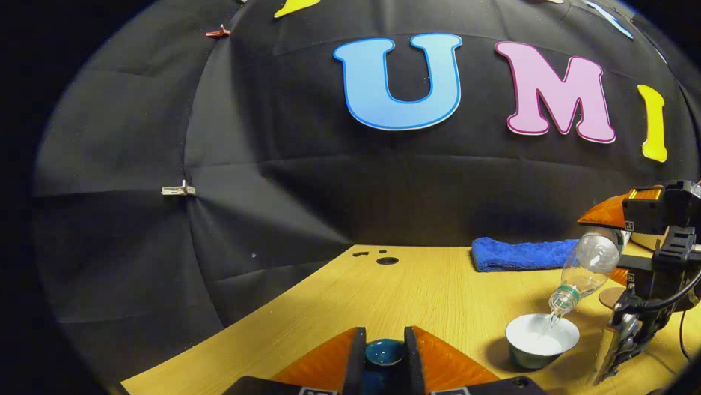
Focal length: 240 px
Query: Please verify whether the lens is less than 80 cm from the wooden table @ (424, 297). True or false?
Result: true
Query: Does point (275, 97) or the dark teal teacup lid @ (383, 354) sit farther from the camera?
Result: point (275, 97)
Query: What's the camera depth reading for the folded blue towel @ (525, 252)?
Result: 43 cm
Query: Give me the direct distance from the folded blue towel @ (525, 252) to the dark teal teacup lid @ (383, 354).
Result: 51 cm
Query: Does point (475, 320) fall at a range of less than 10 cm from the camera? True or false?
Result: false
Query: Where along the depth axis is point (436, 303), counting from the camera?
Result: 32 cm
